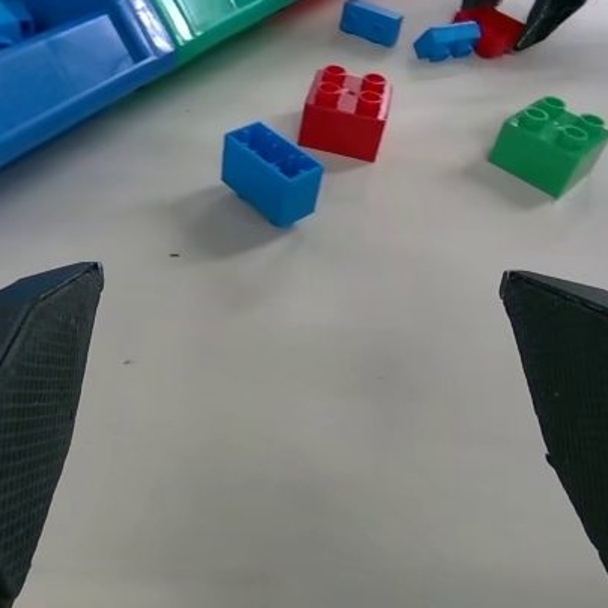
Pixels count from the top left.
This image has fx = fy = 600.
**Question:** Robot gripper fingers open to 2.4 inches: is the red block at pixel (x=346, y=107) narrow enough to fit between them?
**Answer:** yep

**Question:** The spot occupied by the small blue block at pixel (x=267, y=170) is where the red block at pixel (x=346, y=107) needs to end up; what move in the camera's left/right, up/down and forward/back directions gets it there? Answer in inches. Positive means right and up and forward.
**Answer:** [-1.2, -1.1, -1.5]

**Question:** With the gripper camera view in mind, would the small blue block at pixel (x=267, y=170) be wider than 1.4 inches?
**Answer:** nope

